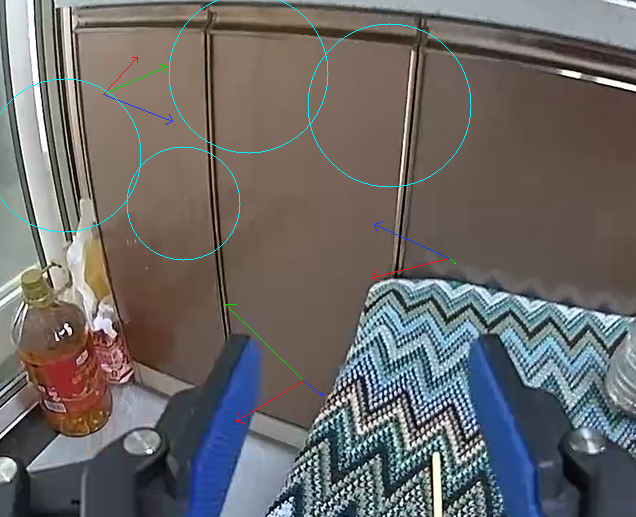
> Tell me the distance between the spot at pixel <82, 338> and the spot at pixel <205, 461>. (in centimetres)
Approx. 84.9cm.
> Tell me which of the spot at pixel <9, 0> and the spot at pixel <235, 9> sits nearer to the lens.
The spot at pixel <235, 9>.
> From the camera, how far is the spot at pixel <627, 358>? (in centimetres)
Approx. 37.3cm.
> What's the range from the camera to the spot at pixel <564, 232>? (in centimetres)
Approx. 49.3cm.
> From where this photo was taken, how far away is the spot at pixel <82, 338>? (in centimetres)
Approx. 82.6cm.
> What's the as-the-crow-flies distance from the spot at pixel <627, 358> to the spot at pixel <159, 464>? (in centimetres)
Approx. 41.8cm.
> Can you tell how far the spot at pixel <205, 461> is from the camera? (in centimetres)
Approx. 8.6cm.
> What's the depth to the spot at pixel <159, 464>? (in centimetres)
Approx. 8.1cm.
